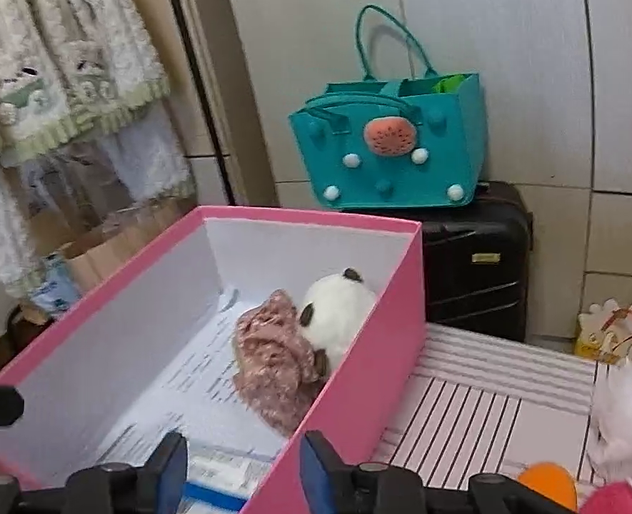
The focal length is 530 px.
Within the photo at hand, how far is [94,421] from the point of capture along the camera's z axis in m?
0.372

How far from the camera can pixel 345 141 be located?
0.914 m

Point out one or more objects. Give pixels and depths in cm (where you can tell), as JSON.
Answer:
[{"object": "fleecy jacket", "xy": [33, 33], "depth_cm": 97.1}, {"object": "orange sponge", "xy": [551, 484]}, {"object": "black suitcase", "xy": [475, 262], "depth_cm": 90.9}, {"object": "teal felt bag", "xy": [390, 146], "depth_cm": 86.3}, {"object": "white fluffy toy", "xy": [623, 417], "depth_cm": 28.2}, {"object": "striped bench", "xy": [497, 404], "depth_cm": 37.0}]

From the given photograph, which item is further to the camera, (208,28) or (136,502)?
(208,28)

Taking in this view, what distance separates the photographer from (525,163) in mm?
1009

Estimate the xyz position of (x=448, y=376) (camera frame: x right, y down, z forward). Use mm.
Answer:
(105, 91, 404)

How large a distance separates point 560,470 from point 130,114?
1.204 meters

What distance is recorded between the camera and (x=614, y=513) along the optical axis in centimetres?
23.7

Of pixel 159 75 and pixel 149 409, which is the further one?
pixel 159 75

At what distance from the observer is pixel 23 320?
1691mm

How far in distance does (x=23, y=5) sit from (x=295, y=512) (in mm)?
1148

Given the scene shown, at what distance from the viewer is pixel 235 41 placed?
4.102 ft

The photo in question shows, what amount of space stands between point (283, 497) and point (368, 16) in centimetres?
94.8

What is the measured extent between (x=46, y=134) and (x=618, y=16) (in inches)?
45.77

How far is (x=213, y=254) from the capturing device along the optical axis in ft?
1.622

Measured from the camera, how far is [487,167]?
1044 mm

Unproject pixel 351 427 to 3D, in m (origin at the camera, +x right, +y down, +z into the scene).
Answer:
(0.022, 0.096, 0.296)

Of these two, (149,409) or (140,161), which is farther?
(140,161)
